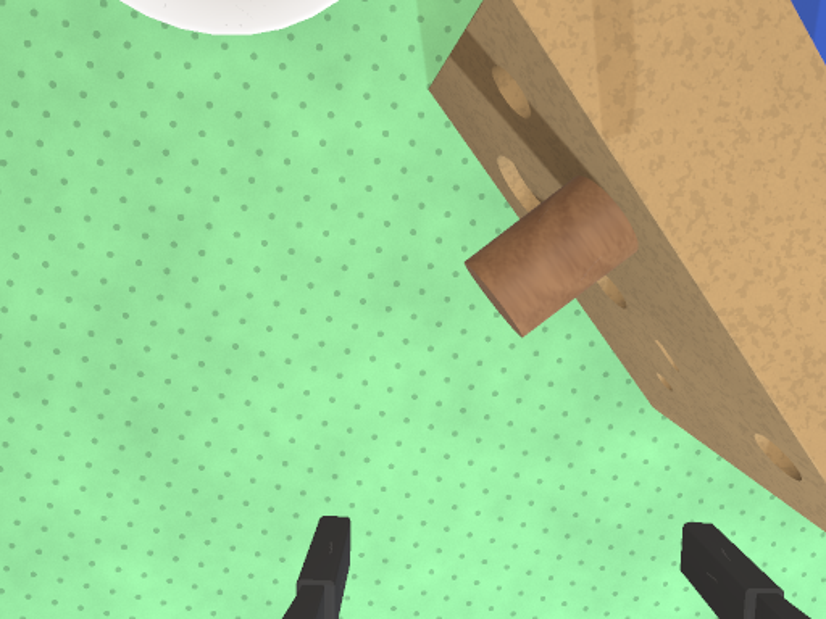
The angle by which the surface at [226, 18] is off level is 22°.
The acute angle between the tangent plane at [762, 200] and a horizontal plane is 0°.
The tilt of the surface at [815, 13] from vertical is 90°.
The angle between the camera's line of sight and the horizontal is 78°.
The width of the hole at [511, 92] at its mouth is 2.1 cm.
